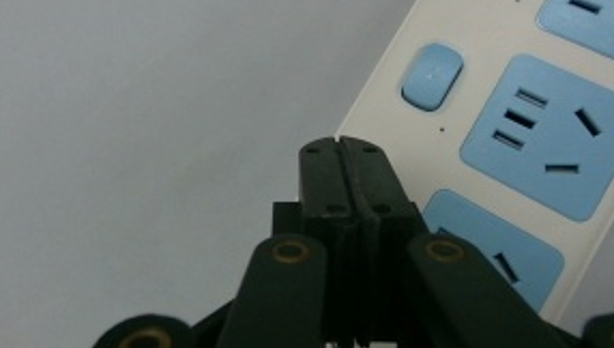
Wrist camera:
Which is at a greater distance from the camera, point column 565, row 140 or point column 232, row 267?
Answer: Point column 232, row 267
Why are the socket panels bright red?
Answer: They aren't red; they're light blue.
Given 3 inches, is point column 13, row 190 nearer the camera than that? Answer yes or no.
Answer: No
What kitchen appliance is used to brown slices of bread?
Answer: A toaster
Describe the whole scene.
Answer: A dark gripper with its fingers closed together reaches in from the bottom of the view. Beyond it, a cream-coloured power strip with outlets and a rocker-style button lies at an angle on a plain grey surface.
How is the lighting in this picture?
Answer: The lighting is fairly dim and soft, with no harsh glare.
